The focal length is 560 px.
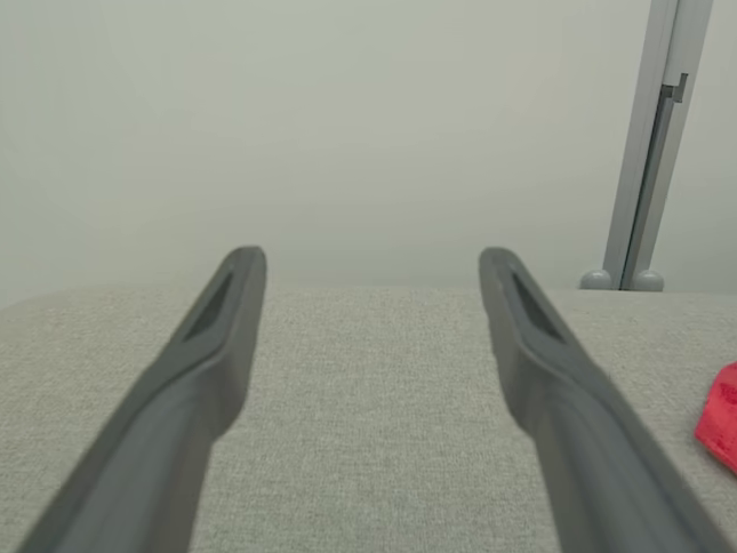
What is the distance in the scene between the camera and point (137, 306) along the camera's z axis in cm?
46.2

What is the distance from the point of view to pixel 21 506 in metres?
0.280

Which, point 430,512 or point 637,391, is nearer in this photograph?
point 430,512

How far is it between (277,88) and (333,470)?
51.3 centimetres

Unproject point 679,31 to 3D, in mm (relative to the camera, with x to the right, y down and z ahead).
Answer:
(360, -282, 606)

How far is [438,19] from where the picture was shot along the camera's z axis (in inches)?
24.42

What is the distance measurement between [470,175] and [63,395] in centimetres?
51.4

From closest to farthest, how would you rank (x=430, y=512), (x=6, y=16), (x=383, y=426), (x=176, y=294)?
(x=430, y=512)
(x=383, y=426)
(x=176, y=294)
(x=6, y=16)

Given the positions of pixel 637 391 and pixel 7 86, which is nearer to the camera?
pixel 637 391

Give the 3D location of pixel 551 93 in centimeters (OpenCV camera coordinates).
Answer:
(22.1, -22.0, 64.8)

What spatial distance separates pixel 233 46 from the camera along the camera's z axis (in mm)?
655

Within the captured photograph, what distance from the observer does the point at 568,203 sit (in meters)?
0.712

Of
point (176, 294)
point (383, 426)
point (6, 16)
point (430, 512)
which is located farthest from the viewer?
point (6, 16)

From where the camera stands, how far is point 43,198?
0.774 metres

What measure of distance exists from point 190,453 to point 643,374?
341 millimetres

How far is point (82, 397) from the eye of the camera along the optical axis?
1.155ft

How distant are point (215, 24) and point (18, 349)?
426 mm

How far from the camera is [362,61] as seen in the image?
649 millimetres

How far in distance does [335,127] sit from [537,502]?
0.528m

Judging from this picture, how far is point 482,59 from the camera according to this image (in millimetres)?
637

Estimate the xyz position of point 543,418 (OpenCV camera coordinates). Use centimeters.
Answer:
(2.4, 1.9, 7.7)

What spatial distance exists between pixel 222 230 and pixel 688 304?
22.43 inches
